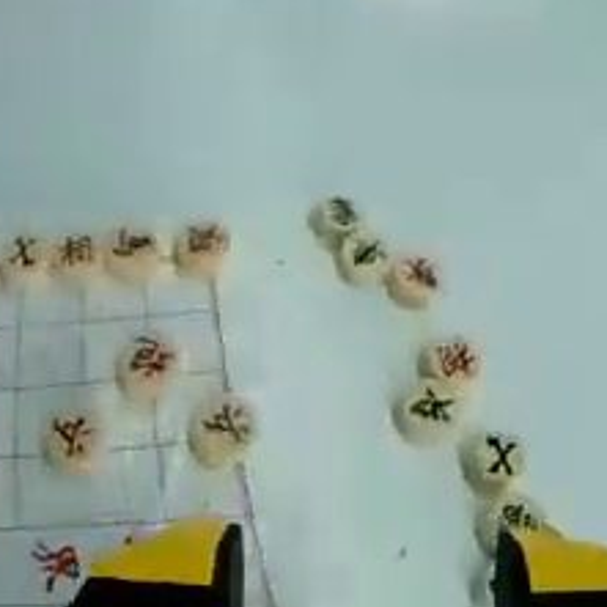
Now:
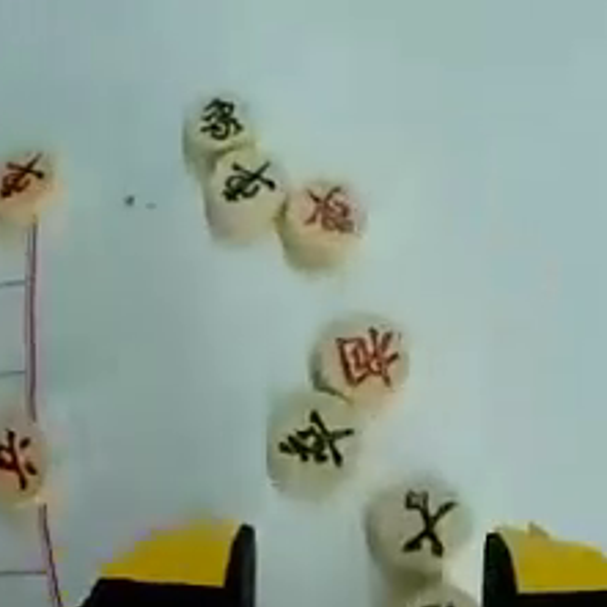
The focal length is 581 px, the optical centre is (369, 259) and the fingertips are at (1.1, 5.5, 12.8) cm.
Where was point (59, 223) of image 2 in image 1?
[231, 274]
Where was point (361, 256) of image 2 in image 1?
[444, 301]
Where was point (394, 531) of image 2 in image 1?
[482, 458]
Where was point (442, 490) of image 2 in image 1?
[509, 437]
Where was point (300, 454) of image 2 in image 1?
[422, 414]
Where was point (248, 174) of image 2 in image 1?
[367, 247]
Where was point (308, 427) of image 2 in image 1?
[426, 398]
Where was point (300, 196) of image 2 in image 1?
[402, 263]
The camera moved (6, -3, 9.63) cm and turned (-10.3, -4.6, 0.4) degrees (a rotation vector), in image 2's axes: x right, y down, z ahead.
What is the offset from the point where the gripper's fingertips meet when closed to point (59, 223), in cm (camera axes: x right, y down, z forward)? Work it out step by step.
In image 1: (231, 274)
Lens distortion: too large to triangulate
Depth ~ 17.5 cm
Right of the camera ~ -10.4 cm
Down from the camera ~ -1.2 cm
Offset = (right, down, depth) - fingertips = (-10.4, -1.2, 17.5) - (1.1, 5.5, 12.8) = (-11.5, -6.7, 4.7) cm
Is that point where the fingertips would close? no
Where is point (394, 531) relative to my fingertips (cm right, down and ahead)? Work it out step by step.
In image 1: (482, 458)
Lens distortion: significant, but it mostly cancels in the depth
Without the rotation = (482, 458) rotated by (10.3, 4.6, -0.4) degrees = (526, 349)
Disparity in y = 349 - 531 = -182 px
Pixels from centre = 349 - 259 = 90 px
Depth = (focal length * move down - pixels from centre * move ahead) / disparity = (581 * (-3) - 90 * 9.63) / (-182) = (-1743 - 866.7) / (-182) = -2609.7 / (-182) = 14.3 cm
Right of the camera ~ 0.7 cm
Down from the camera ~ 7.3 cm
Offset = (right, down, depth) - fingertips = (0.7, 7.3, 14.3) - (1.1, 5.5, 12.8) = (-0.4, 1.8, 1.5) cm
Is that point where the fingertips would close? no
